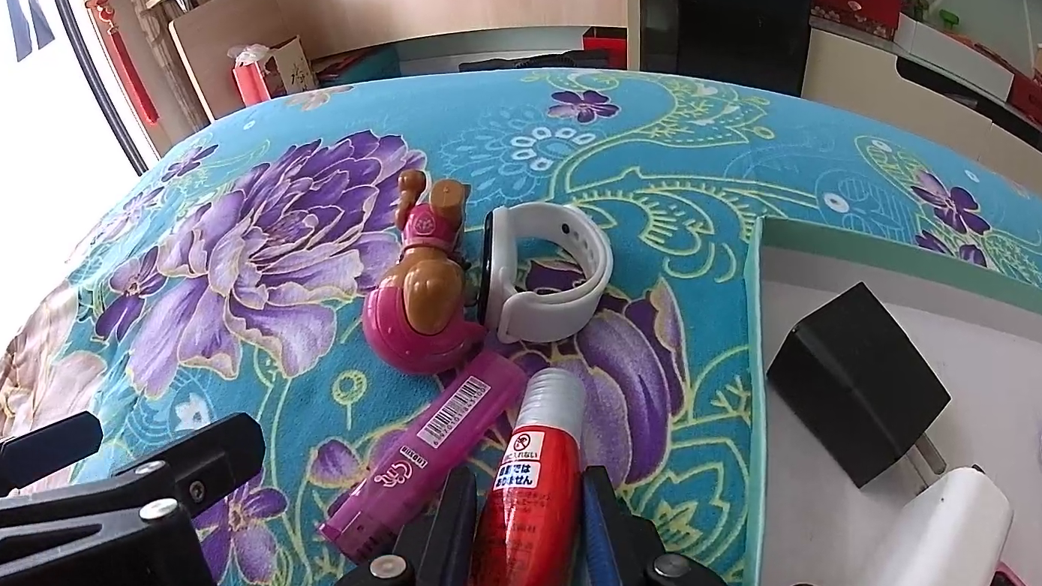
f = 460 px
closer one? the purple tube / the white watch -> the purple tube
Give your best guess for how wide the white watch is. -> 4.4 centimeters
